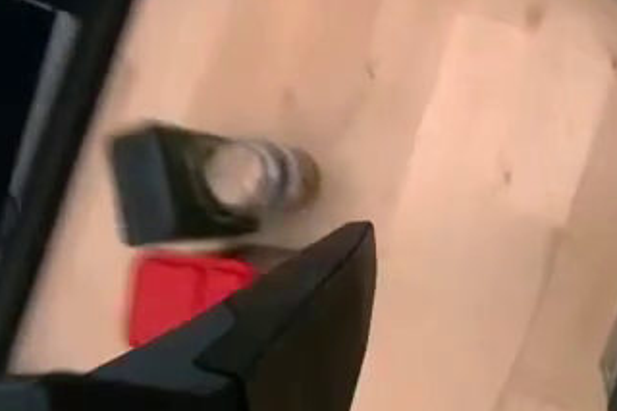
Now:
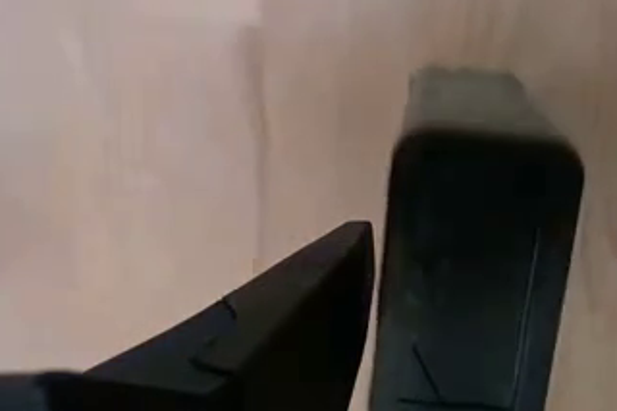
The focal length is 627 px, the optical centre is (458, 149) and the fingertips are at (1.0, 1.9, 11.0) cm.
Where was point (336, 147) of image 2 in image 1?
[584, 298]
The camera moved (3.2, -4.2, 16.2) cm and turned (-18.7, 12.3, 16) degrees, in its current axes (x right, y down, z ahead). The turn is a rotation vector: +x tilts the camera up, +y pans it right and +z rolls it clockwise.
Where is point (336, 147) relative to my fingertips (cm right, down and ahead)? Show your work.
Same point in image 1: (584, 298)
Lens distortion: small
Corrected for the turn = (584, 298) rotated by (18.7, -12.3, -16) degrees = (454, 71)
Disparity in x = 454 − 336 = 118 px
Pixels from centre = 454 − 458 = -4 px
Depth = (focal length × move right − pixels from centre × move ahead) / disparity = (627 × 3.2 − (-4) × 16.2) / 118 = (2006.4 − (-64.8)) / 118 = 2071.2 / 118 = 17.6 cm
Right of the camera = (x − centre x) × depth / focal length = (336 − 458) × 17.6 / 627 = -3.4 cm
Down from the camera = (y − centre y) × depth / focal length = (147 − 149) × 17.6 / 627 = -0.1 cm
From the fingertips = (right, down, depth) − fingertips = (-3.4, -0.1, 17.6) − (1.0, 1.9, 11.0) = (-4.4, -2.0, 6.6) cm
Between the fingers? no
